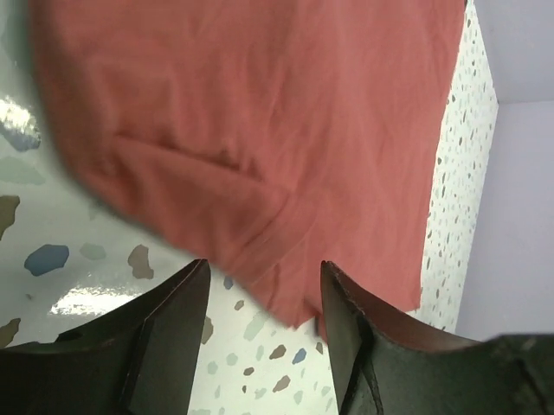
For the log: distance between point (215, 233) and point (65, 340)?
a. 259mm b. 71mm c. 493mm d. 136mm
d

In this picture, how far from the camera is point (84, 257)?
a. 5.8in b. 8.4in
a

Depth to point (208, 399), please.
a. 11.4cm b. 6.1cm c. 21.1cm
c

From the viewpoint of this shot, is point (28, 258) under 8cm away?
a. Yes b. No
b

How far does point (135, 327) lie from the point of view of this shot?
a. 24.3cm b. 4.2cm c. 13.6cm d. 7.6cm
d

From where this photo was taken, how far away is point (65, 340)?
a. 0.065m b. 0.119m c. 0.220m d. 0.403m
a

